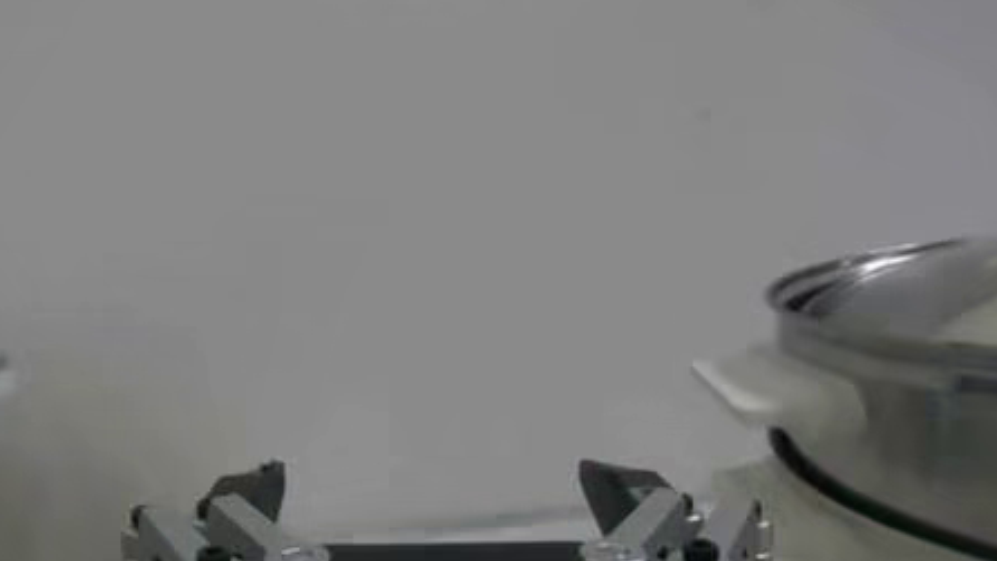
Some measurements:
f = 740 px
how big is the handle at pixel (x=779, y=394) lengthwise 2.9 in.
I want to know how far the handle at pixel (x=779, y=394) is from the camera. 11.4 in.
